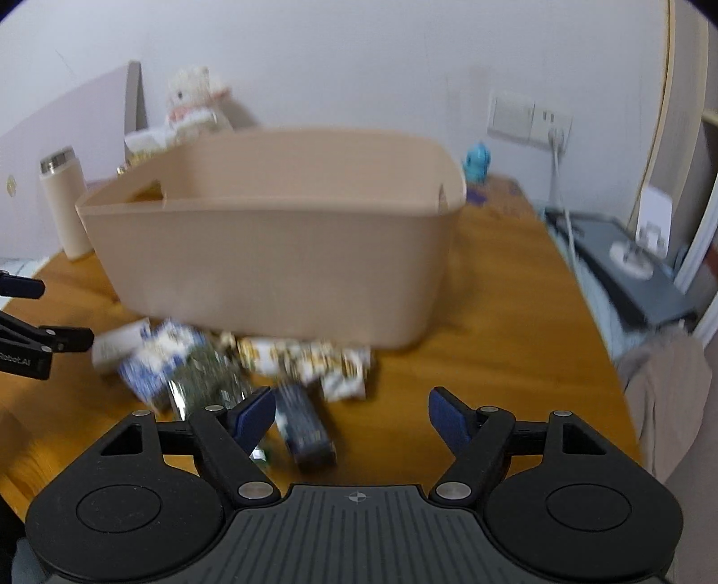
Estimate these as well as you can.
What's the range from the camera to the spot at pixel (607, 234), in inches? 20.1 inches, roughly.
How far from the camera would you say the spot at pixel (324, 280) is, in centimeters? 18.8 centimeters from the camera.
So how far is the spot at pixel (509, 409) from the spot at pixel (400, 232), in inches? Looks like 5.7 inches.
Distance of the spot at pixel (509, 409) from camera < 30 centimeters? yes
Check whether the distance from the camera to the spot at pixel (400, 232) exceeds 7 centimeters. yes
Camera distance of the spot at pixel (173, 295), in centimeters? 21.6 centimeters or so.
